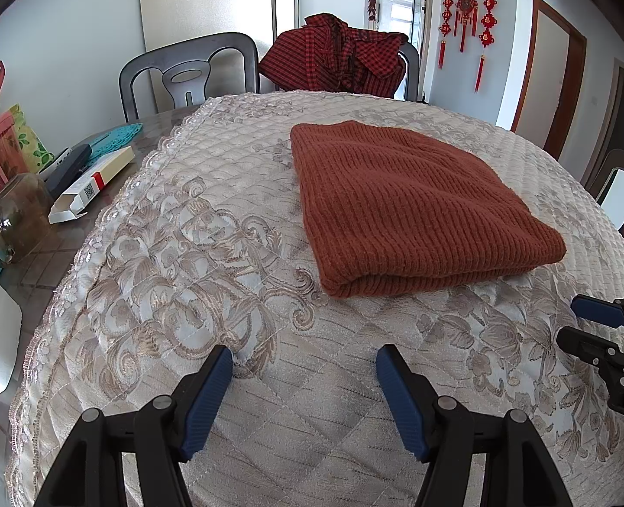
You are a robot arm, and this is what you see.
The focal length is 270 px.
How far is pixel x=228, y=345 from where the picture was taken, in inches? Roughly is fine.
From the viewpoint of this photo, pixel x=228, y=345 is 5 in away.
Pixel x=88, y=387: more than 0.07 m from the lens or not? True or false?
True.
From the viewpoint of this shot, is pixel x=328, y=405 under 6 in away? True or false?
True.
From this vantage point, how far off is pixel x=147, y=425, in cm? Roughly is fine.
Pixel x=147, y=425 has a depth from the camera of 5 cm.
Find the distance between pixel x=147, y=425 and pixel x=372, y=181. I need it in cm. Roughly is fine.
The direct distance between pixel x=147, y=425 and pixel x=372, y=181 works out to 15 cm.
